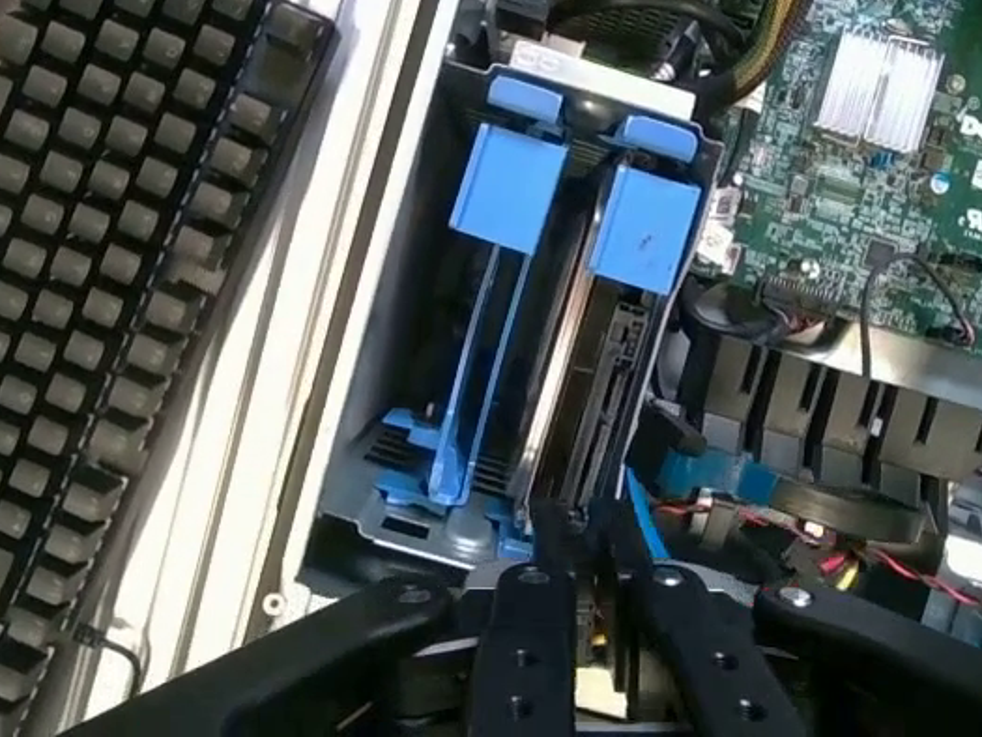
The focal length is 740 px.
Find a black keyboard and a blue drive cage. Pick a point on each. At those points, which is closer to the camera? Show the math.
Black keyboard: at (111, 171), depth ≈ 29.5 cm
Blue drive cage: at (560, 161), depth ≈ 17.3 cm
Depths: 17.3 < 29.5
Closer: blue drive cage
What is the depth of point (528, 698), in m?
0.077
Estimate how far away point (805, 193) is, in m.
0.312
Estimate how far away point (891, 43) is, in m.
0.302
